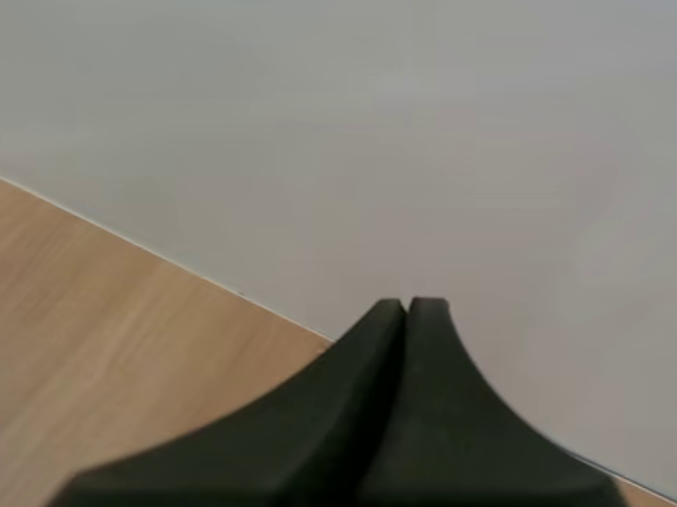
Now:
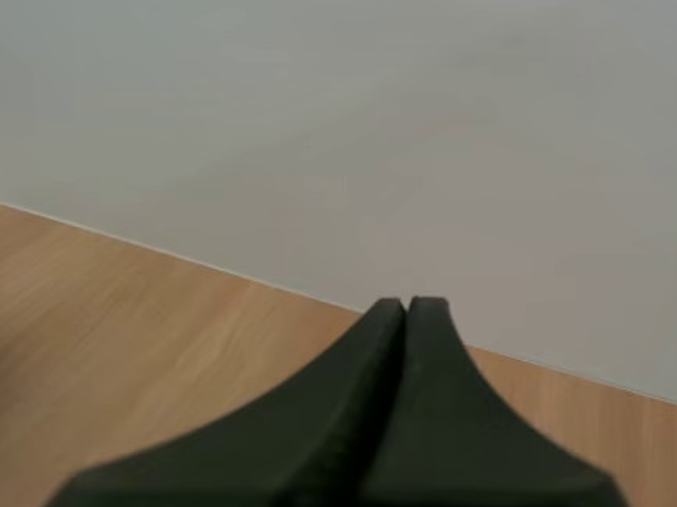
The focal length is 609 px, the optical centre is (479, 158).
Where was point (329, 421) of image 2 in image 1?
on the gripper
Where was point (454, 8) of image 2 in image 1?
[548, 67]
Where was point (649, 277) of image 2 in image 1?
out of view
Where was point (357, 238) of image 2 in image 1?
[381, 267]
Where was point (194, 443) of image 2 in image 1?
on the gripper
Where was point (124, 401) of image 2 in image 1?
[90, 429]
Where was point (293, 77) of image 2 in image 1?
[295, 82]
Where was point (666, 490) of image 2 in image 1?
out of view
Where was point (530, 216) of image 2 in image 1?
[610, 330]
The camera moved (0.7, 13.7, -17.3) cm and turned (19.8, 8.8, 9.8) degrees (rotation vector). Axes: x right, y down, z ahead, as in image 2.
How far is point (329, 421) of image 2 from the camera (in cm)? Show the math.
In image 1: it moves with the camera, so can't triangulate
Estimated depth ≈ 6.7 cm
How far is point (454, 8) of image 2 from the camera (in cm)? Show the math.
In image 1: (548, 67)
Lens distortion: small
Corrected for the turn = (548, 67) rotated by (-19.8, -8.8, -9.8) degrees = (456, 277)
Parallax in y = 277 - 8 = 269 px
Pixels from centre = 277 - 158 = 119 px
Depth = (focal length * move down - pixels from centre * move ahead) / parallax = (609 * 13.7 - 119 * (-17.3)) / 269 = (8343.3 - (-2058.7)) / 269 = 10402 / 269 = 38.7 cm
